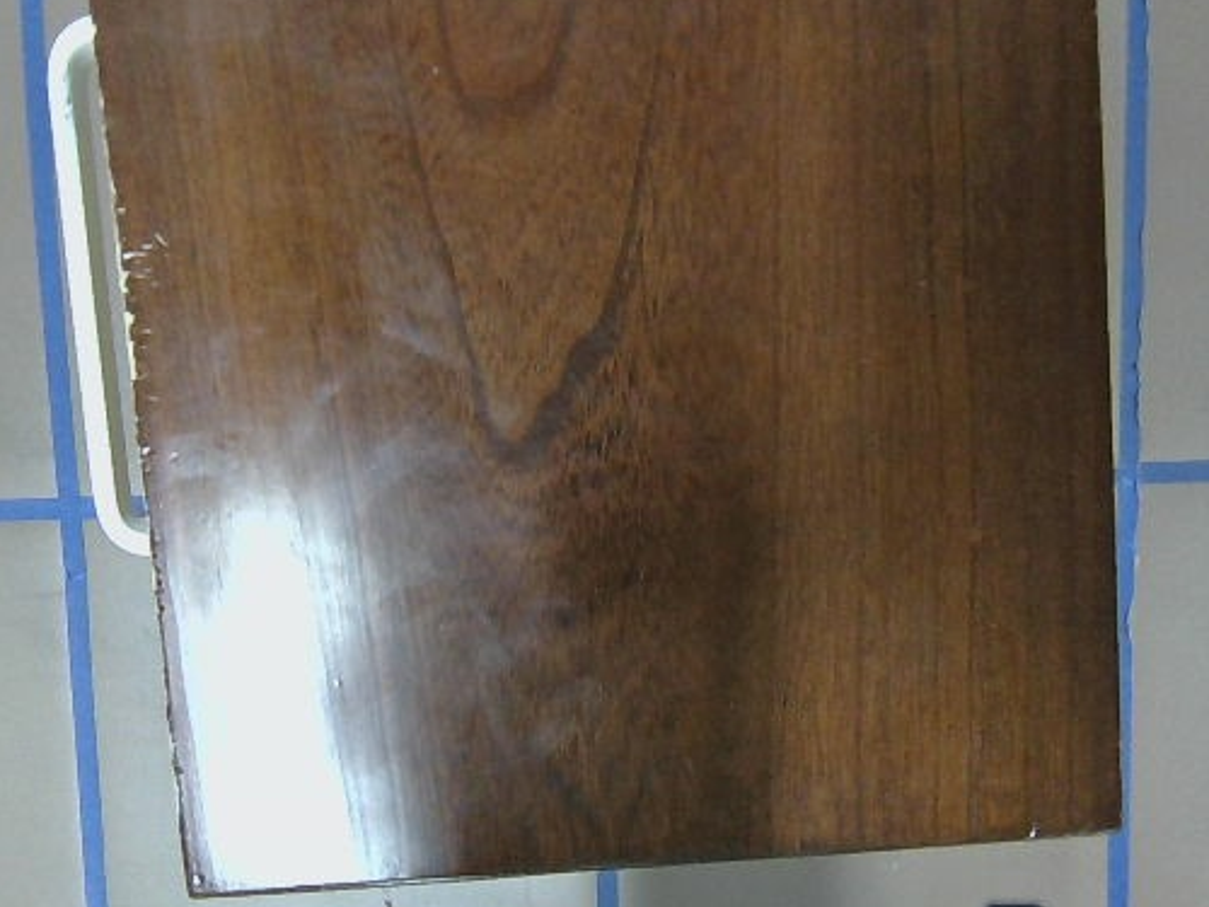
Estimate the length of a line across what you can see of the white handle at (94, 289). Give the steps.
Actual span ≈ 16.5 cm
Opposite edges: (66, 27), (122, 546)
Span in the image = sqrt((122 - 66)^2 + (546 - 27)^2) = 522 px
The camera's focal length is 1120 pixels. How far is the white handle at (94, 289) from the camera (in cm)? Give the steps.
Depth = focal length * actual span / span in the image = 1120 * 16.5 / 522 = 35.4 cm
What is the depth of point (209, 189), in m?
0.292
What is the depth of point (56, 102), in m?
0.371
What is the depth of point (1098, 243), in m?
0.293
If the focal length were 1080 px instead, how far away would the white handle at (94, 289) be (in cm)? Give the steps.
Depth = focal length * actual span / span in the image = 1080 * 16.5 / 522 = 34.1 cm
